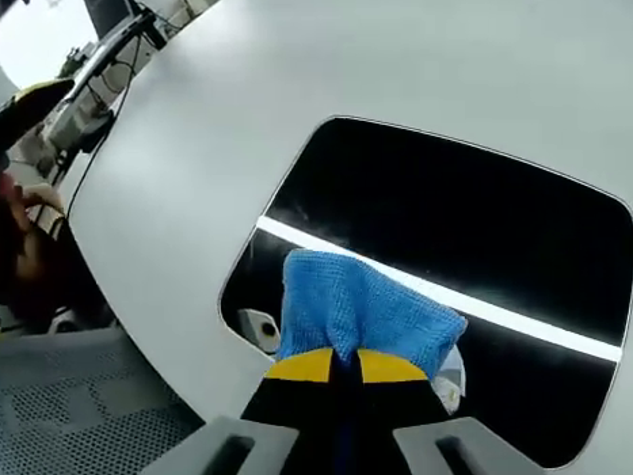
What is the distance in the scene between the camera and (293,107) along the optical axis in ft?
0.730

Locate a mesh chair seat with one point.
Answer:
(69, 422)

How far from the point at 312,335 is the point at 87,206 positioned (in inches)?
15.57

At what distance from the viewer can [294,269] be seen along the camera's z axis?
0.444 ft

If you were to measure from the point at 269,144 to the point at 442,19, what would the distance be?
24.1 centimetres

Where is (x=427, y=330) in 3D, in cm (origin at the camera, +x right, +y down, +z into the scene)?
(4.5, 3.9, 10.7)

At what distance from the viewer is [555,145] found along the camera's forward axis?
0.442ft

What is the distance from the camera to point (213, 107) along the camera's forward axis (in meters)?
0.269

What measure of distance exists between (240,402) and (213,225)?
0.402 feet

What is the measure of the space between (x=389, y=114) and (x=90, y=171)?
48.2 centimetres

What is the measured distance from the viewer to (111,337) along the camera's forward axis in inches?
7.58

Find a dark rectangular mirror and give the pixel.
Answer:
(462, 239)

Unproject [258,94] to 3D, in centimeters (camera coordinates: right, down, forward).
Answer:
(-5.8, -13.9, 24.9)

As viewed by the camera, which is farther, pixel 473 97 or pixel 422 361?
pixel 473 97

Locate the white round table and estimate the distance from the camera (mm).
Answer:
[422, 42], 212 mm

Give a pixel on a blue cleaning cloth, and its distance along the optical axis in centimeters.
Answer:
(354, 307), 12.0 centimeters

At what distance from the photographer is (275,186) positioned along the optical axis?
0.193 meters

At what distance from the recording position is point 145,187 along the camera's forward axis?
25.8cm

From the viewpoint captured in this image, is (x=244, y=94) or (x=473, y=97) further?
(x=244, y=94)

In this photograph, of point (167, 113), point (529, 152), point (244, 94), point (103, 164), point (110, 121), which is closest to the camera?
point (529, 152)

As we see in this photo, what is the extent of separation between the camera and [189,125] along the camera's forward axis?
27.3cm
